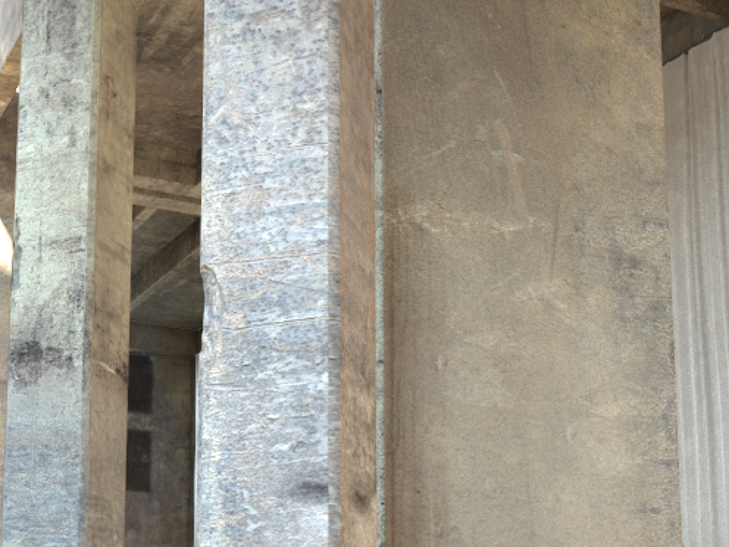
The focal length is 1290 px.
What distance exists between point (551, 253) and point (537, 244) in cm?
6

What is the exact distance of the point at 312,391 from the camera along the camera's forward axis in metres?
2.73

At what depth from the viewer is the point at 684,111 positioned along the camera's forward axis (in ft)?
51.1

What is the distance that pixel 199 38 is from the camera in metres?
16.7

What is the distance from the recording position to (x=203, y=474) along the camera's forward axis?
9.01 feet

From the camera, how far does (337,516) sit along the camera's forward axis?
8.69 feet

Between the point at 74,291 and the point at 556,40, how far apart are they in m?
1.81

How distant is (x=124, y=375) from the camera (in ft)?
15.3

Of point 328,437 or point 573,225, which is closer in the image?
point 328,437

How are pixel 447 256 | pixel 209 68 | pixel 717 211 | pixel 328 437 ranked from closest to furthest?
1. pixel 328 437
2. pixel 209 68
3. pixel 447 256
4. pixel 717 211

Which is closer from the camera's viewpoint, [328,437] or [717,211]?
[328,437]

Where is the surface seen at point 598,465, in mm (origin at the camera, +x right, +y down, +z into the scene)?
(723, 589, 3978)

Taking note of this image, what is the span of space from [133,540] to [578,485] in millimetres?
24636

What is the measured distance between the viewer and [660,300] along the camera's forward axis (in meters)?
4.28

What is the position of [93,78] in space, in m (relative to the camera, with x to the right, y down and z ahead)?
(-0.97, -0.69, 4.74)

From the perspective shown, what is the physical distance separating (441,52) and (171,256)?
1977 centimetres

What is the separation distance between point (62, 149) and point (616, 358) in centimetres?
208

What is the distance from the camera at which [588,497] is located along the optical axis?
3926 mm

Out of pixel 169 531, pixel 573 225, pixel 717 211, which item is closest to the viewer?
pixel 573 225

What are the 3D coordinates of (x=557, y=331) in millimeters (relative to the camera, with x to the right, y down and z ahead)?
(595, 182, 4042)

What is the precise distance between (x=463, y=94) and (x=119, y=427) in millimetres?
1666

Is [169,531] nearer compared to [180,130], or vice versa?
[180,130]

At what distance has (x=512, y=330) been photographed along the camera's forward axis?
396 cm
